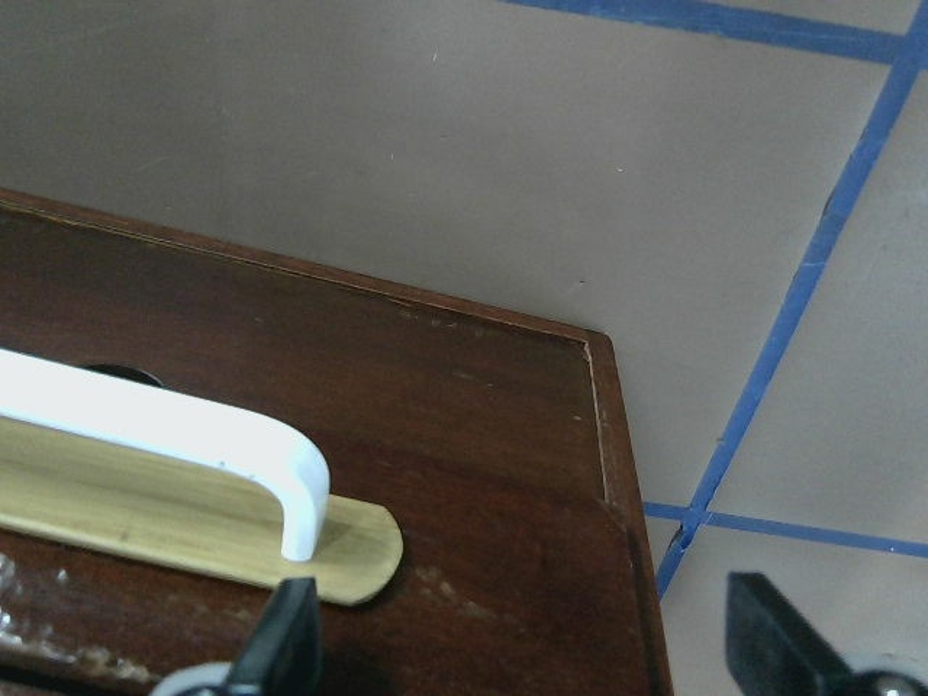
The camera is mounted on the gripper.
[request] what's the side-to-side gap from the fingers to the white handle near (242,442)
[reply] 5.9 cm to the left.
